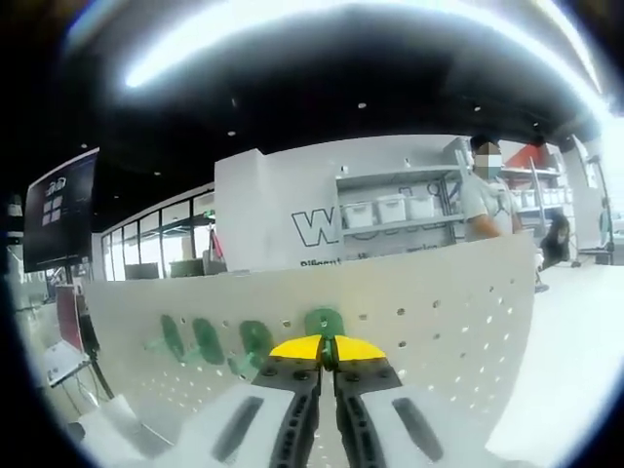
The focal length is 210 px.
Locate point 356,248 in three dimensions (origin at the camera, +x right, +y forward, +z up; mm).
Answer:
(400, 2604, -103)

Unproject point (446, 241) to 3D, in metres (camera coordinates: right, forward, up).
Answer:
(1.647, 2.467, -0.018)

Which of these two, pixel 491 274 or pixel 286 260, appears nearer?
pixel 491 274

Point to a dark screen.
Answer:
(58, 209)

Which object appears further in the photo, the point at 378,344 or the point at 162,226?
the point at 162,226

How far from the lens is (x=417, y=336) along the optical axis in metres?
0.12

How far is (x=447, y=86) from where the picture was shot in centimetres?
159.3

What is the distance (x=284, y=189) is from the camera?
8.973ft

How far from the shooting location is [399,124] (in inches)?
94.62

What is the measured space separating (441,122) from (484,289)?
3.16m

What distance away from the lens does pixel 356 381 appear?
0.251 ft

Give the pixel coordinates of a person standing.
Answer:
(482, 194)

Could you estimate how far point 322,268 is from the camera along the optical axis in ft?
0.43

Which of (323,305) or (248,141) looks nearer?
(323,305)

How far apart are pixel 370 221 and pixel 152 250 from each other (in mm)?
4888

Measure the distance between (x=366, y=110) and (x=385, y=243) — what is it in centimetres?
170.6

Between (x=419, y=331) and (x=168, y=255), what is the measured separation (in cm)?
490.0

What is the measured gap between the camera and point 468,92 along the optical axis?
5.202 ft

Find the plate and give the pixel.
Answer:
(439, 311)

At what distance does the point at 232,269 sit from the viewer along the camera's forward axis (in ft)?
8.49
